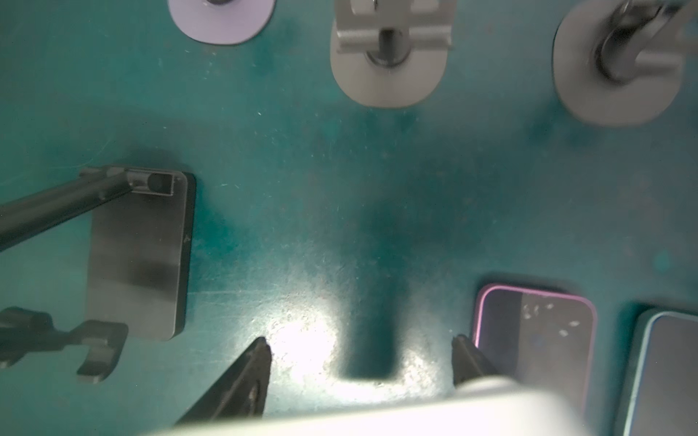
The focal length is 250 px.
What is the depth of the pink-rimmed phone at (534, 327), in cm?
16.1
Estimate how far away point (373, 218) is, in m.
0.174
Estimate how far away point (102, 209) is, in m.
0.181
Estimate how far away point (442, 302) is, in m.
0.170
